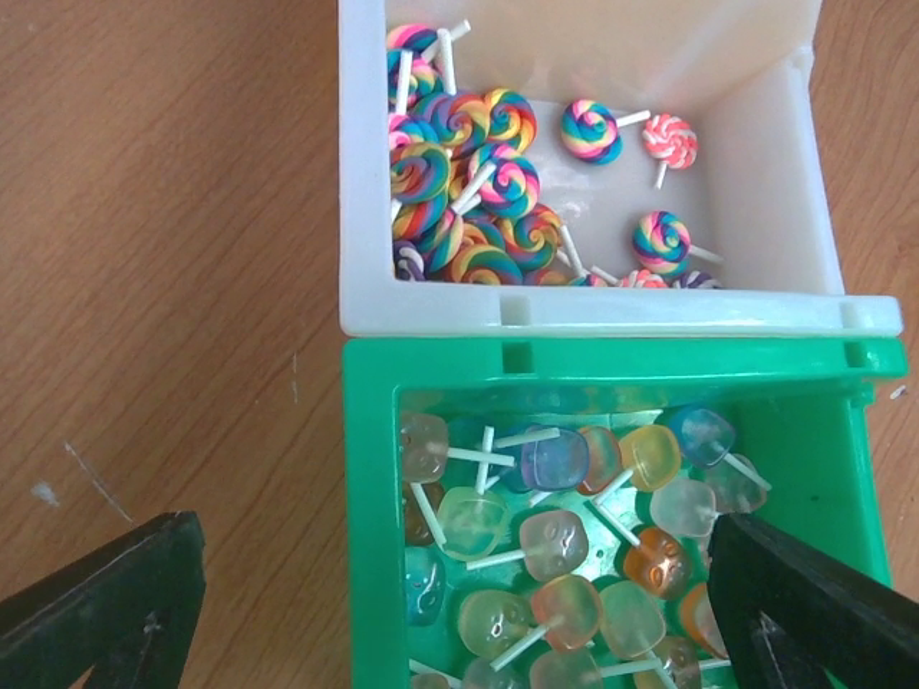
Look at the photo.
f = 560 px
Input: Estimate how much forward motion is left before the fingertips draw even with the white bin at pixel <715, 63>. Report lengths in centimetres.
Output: 15.6 centimetres
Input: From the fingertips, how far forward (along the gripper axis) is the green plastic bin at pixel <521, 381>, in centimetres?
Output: 3.0 centimetres
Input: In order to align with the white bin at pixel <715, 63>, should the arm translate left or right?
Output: Right
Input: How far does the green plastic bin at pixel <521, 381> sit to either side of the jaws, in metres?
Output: Right by 0.013 metres
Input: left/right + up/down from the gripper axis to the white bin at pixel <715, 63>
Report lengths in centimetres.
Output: Right by 9.4 centimetres, then up by 8.0 centimetres
